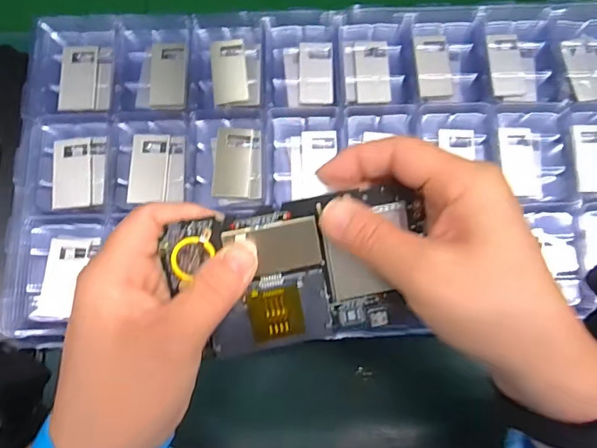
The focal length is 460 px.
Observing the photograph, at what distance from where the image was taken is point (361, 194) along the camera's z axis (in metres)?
0.219

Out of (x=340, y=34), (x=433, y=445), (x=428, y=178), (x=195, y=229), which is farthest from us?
(x=433, y=445)

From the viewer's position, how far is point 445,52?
302 millimetres

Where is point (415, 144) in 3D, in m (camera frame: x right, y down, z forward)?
(0.050, -0.034, 0.196)

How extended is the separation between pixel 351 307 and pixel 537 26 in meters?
0.232

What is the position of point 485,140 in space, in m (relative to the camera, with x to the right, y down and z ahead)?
(0.116, -0.052, 0.288)

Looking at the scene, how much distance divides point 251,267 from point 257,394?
0.641 feet

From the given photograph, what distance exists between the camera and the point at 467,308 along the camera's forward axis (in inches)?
6.78

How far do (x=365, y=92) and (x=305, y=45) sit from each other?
50 mm

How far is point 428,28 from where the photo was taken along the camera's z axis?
307 millimetres

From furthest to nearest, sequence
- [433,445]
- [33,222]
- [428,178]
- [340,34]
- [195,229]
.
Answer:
[433,445]
[340,34]
[33,222]
[195,229]
[428,178]

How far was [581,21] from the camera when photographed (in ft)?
1.006

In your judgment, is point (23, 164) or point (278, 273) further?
point (23, 164)

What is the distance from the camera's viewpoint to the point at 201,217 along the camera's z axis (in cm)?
21.3

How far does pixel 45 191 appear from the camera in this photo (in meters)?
0.279

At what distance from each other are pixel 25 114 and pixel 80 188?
0.181 ft

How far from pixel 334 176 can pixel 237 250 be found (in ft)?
0.182

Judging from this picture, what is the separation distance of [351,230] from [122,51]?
0.668 feet

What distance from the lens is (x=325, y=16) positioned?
0.989 feet

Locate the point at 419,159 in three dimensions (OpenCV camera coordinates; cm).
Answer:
(5.1, -2.7, 19.4)

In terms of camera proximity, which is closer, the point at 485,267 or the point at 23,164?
the point at 485,267

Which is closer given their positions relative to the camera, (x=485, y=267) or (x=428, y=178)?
(x=485, y=267)

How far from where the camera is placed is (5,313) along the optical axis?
250mm
